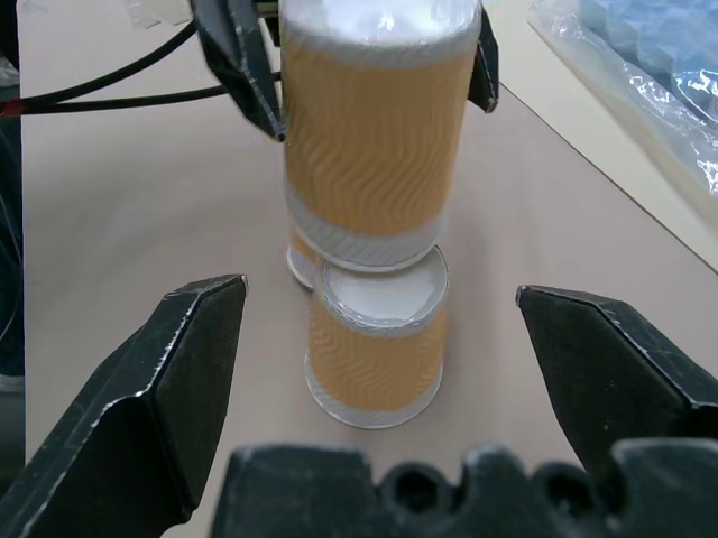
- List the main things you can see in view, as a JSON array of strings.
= ["tan and white paper cups", "black gripper jaws", "black cables", "blue bumpy material in clear plastic", "light-coloured table surface"]
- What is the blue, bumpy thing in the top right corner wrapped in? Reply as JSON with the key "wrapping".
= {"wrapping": "clear plastic"}
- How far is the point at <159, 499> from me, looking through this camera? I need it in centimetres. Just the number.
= 6.3
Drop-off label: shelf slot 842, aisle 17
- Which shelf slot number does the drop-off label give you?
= The label gives shelf slot 842.
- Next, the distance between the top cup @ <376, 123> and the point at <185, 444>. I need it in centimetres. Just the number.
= 9.2
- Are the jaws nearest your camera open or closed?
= Open, with a gap between them
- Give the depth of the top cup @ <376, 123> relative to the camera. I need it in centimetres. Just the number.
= 12.1
